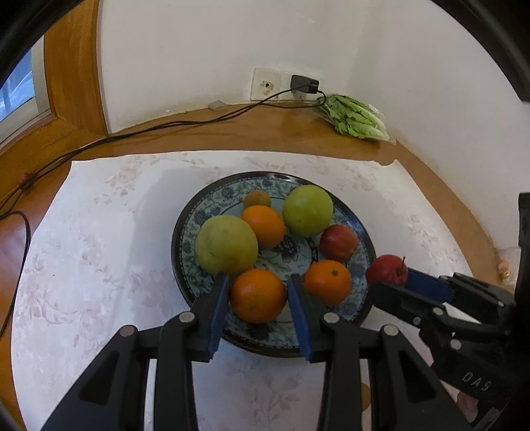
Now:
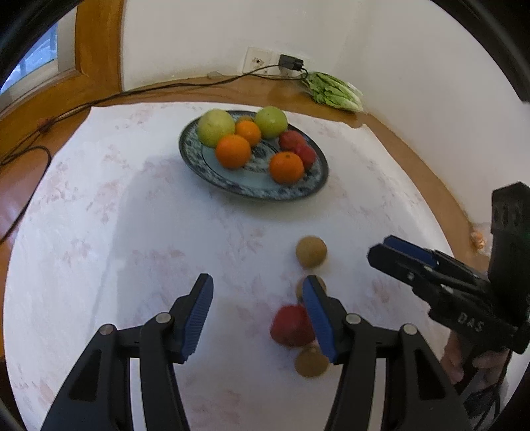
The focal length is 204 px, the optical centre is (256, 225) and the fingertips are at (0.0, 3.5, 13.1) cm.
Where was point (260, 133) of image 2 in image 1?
[289, 227]
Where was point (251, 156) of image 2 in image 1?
[277, 255]
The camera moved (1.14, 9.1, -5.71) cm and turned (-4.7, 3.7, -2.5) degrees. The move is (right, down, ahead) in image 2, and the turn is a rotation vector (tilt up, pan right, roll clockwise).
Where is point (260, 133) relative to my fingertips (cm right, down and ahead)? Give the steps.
In image 1: (289, 227)
Lens distortion: too large to triangulate
Estimated depth ≈ 22.0 cm
Right of the camera ≈ 0.4 cm
Down from the camera ≈ -10.7 cm
Offset = (right, down, depth) - fingertips = (0.4, -10.7, 22.0) - (0.0, 3.5, 13.1) = (0.4, -14.2, 8.9) cm
Between the fingers? no
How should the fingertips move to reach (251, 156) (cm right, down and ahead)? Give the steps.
In image 1: (277, 255)
Lens distortion: small
Without the rotation = (277, 255) rotated by (4.7, -3.7, 2.5) degrees = (263, 239)
Disparity in y = 239 - 156 = 83 px
Pixels from centre = 239 - 225 = 14 px
Depth = (focal length × move down - pixels from centre × move ahead) / disparity = (204 × 9.1 - 14 × (-5.71)) / 83 = (1856.4 - (-79.94)) / 83 = 1936.34 / 83 = 23.3 cm
Right of the camera ≈ -0.6 cm
Down from the camera ≈ -8.3 cm
Offset = (right, down, depth) - fingertips = (-0.6, -8.3, 23.3) - (0.0, 3.5, 13.1) = (-0.6, -11.8, 10.2) cm
Between the fingers? no
